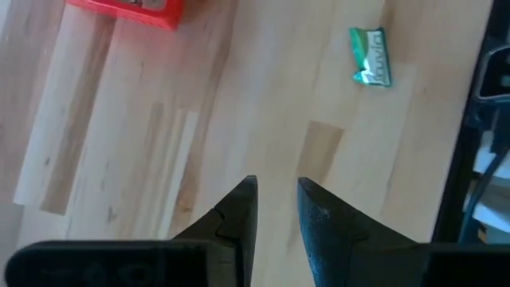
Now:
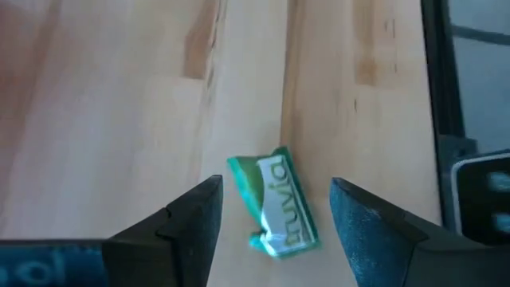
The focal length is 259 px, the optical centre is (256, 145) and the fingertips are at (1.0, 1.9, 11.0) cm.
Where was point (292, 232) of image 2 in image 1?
[378, 74]
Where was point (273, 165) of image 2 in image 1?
[375, 36]
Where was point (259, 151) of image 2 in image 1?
[367, 27]
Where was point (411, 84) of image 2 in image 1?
out of view
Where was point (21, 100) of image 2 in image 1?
out of view
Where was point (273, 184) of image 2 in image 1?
[373, 46]
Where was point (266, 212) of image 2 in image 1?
[368, 58]
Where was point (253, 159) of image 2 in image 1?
[364, 31]
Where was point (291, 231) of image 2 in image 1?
[378, 73]
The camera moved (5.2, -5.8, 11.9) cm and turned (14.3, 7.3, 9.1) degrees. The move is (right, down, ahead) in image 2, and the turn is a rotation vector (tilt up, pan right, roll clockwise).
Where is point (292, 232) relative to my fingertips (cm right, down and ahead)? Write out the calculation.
Same point in image 1: (378, 74)
Lens distortion: small
With the camera's turn undone = (378, 74) rotated by (-14.3, -7.3, -9.1) degrees = (329, 128)
Parallax in y = 128 - 232 = -104 px
Pixels from centre = 128 - 145 = -17 px
Depth = (focal length * move down - pixels from centre * move ahead) / parallax = (259 * (-5.8) - (-17) * 11.9) / (-104) = (-1502.2 - (-202.3)) / (-104) = -1299.9 / (-104) = 12.5 cm
Right of the camera = (x - centre x) * depth / focal length = (292 - 256) * 12.5 / 259 = 1.7 cm
Down from the camera = (y - centre y) * depth / focal length = (232 - 145) * 12.5 / 259 = 4.2 cm
Offset = (right, down, depth) - fingertips = (1.7, 4.2, 12.5) - (1.0, 1.9, 11.0) = (0.7, 2.3, 1.5) cm
Would the fingertips close on that exact spot? no
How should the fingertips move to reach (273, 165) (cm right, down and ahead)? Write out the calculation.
Same point in image 1: (375, 36)
Lens distortion: small
With the camera's turn undone = (375, 36) rotated by (-14.3, -7.3, -9.1) degrees = (319, 96)
Parallax in y = 96 - 165 = -69 px
Pixels from centre = 96 - 145 = -49 px
Depth = (focal length * move down - pixels from centre * move ahead) / parallax = (259 * (-5.8) - (-49) * 11.9) / (-69) = (-1502.2 - (-583.1)) / (-69) = -919.1 / (-69) = 13.3 cm
Right of the camera = (x - centre x) * depth / focal length = (273 - 256) * 13.3 / 259 = 0.9 cm
Down from the camera = (y - centre y) * depth / focal length = (165 - 145) * 13.3 / 259 = 1.0 cm
Offset = (right, down, depth) - fingertips = (0.9, 1.0, 13.3) - (1.0, 1.9, 11.0) = (-0.1, -0.9, 2.3) cm
Would the fingertips close on that exact spot? no
